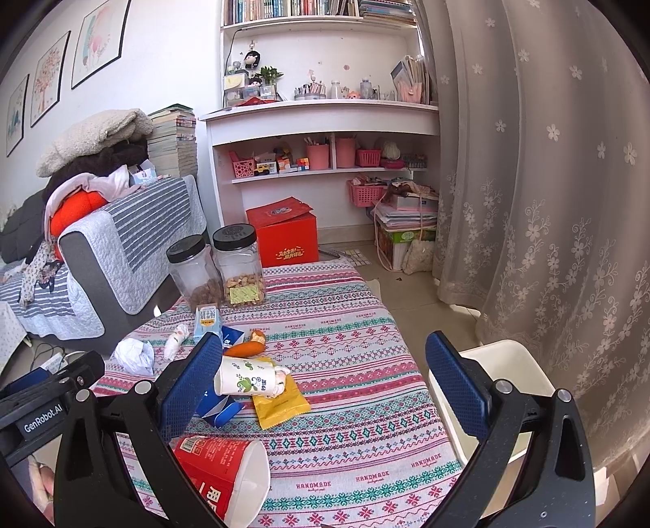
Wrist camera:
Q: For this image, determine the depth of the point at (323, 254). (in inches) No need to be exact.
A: Roughly 52in.
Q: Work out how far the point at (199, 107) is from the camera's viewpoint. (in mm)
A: Looks like 959mm.
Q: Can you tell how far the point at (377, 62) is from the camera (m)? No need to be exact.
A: That's 0.99m.
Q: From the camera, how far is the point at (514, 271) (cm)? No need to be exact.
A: I'd estimate 50cm.
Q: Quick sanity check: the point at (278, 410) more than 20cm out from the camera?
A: yes
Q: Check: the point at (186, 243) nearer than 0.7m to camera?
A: yes
